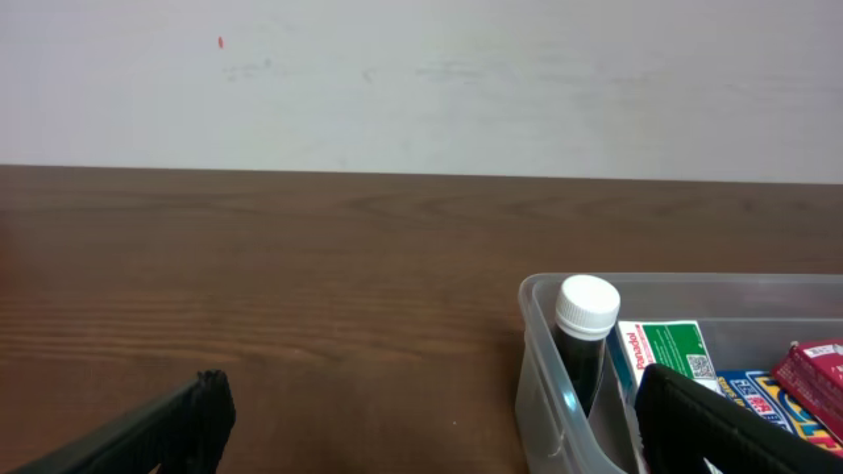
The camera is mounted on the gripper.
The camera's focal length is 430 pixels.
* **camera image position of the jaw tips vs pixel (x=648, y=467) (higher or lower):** higher
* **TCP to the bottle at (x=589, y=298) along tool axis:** 10.6 centimetres
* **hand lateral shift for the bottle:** 8.2 centimetres to the right
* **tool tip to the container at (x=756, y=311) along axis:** 15.3 centimetres
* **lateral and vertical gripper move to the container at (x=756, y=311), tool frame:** 21.4 centimetres to the right, 9.0 centimetres down
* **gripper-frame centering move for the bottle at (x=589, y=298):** 8.2 centimetres to the right, 4.7 centimetres down
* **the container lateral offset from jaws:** 21.4 centimetres to the right
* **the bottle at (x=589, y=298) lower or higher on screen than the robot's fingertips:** higher
